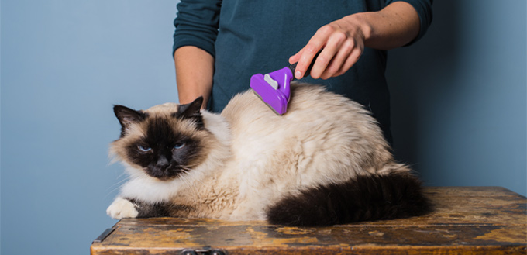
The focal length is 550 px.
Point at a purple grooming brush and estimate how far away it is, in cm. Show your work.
Position in the image: (277, 87)
Endpoints: (260, 98), (319, 53)
Size in pixels = √((319 - 260)² + (98 - 53)²) = 74 px
Actual size ≈ 10.1 cm
Distance = focal length · actual size / size in pixels = 550 · 10.1 / 74 = 75.1 cm
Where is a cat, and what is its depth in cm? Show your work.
Position in the image: (263, 163)
Endpoints: (111, 153), (409, 170)
Size in pixels = √((409 - 111)² + (170 - 153)²) = 298 px
Actual size ≈ 40.4 cm
Distance = focal length · actual size / size in pixels = 550 · 40.4 / 298 = 74.6 cm
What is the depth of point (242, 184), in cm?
74.0
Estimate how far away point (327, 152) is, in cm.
73.6
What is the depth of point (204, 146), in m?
0.752
